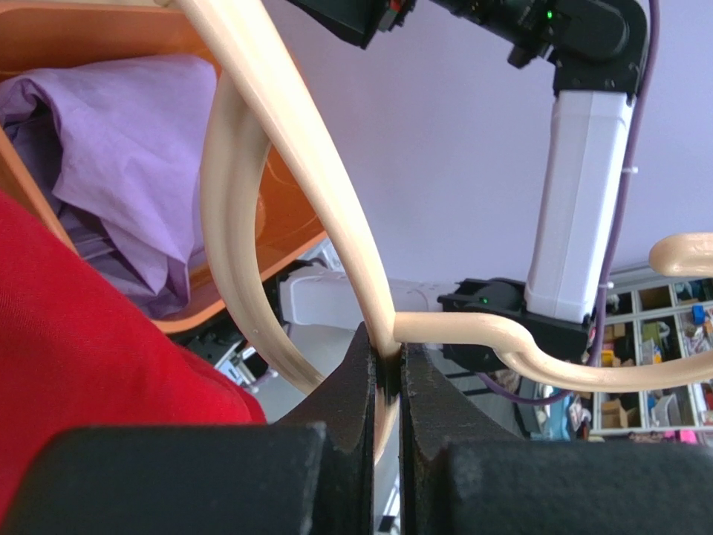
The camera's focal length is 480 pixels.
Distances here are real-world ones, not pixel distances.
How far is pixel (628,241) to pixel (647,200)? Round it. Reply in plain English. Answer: The segment joining pixel (628,241) and pixel (647,200) has a length of 3 in.
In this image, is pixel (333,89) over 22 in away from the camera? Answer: Yes.
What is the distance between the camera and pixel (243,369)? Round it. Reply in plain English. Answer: The camera sees pixel (243,369) at a depth of 26 in.
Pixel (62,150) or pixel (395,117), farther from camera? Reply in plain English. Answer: Given pixel (62,150) and pixel (395,117), the farther one from the lens is pixel (395,117).
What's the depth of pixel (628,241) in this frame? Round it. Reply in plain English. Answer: Judging by eye, pixel (628,241) is 27 in from the camera.
